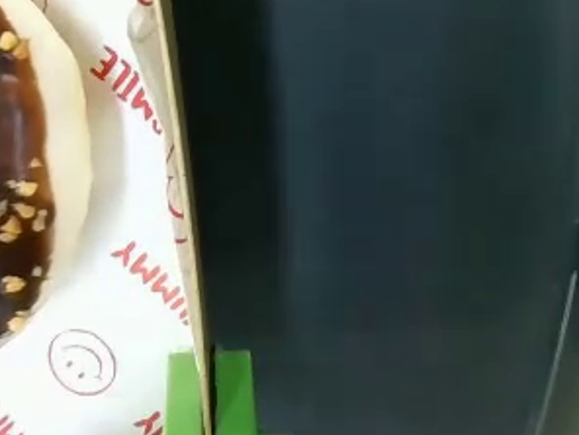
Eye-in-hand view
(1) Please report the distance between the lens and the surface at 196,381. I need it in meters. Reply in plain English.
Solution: The z-distance from the camera to the surface at 196,381 is 0.128 meters.
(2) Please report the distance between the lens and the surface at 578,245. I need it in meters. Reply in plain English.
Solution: The z-distance from the camera to the surface at 578,245 is 0.167 meters.
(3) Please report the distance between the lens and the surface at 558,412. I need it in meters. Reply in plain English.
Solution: The z-distance from the camera to the surface at 558,412 is 0.182 meters.
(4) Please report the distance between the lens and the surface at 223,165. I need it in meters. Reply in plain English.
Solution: The z-distance from the camera to the surface at 223,165 is 0.172 meters.
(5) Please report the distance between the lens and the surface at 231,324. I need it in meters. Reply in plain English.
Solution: The z-distance from the camera to the surface at 231,324 is 0.187 meters.
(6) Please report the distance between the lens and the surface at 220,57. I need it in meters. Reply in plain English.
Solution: The z-distance from the camera to the surface at 220,57 is 0.163 meters.
